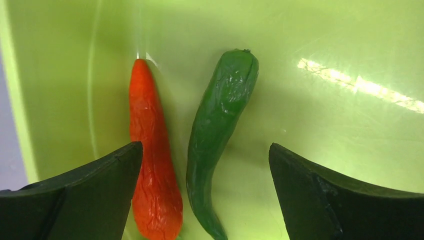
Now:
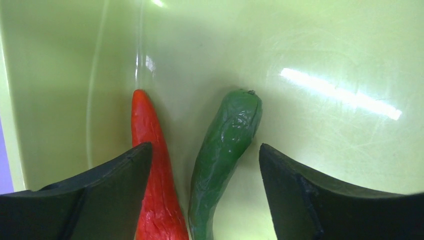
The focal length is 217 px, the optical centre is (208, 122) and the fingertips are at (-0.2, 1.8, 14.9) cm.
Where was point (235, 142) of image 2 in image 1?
[230, 100]
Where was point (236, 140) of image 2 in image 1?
[230, 98]
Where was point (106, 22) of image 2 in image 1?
out of view
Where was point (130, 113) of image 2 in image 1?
[129, 87]
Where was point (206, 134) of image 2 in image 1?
[203, 96]
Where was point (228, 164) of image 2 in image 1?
[224, 124]
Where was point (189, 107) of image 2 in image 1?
[188, 77]
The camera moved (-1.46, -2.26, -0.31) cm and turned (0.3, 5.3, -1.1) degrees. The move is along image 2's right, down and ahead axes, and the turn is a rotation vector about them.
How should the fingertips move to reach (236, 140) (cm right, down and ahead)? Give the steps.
Match in image 1: (230, 98)
Lens distortion: small
Corrected for the turn = (230, 98) rotated by (-0.3, -5.3, 1.1) degrees = (210, 100)
Shift in y = 100 - 140 = -40 px
Pixels from centre = 100 - 122 = -22 px
Depth = (focal length · move down - pixels from centre · move ahead) / shift = (217 · (-2.26) - (-22) · (-0.31)) / (-40) = (-490.42 - 6.82) / (-40) = -497.24 / (-40) = 12.4 cm
Right of the camera = (x - centre x) · depth / focal length = (236 - 208) · 12.4 / 217 = 1.6 cm
Down from the camera = (y - centre y) · depth / focal length = (140 - 122) · 12.4 / 217 = 1.0 cm
From the fingertips = (right, down, depth) - fingertips = (1.6, 1.0, 12.4) - (-0.2, 1.8, 14.9) = (1.8, -0.8, -2.5) cm
Would the fingertips close on that exact spot? no
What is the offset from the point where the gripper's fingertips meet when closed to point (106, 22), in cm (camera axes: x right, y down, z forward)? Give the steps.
Match in image 1: out of view, so can't triangulate
Estimated depth ≈ 13.9 cm
Right of the camera = (x - centre x) · depth / focal length = (106 - 208) · 13.9 / 217 = -6.5 cm
Down from the camera = (y - centre y) · depth / focal length = (22 - 122) · 13.9 / 217 = -6.4 cm
From the fingertips = (right, down, depth) - fingertips = (-6.5, -6.4, 13.9) - (-0.2, 1.8, 14.9) = (-6.3, -8.2, -1.0) cm
Would the fingertips close on that exact spot? no
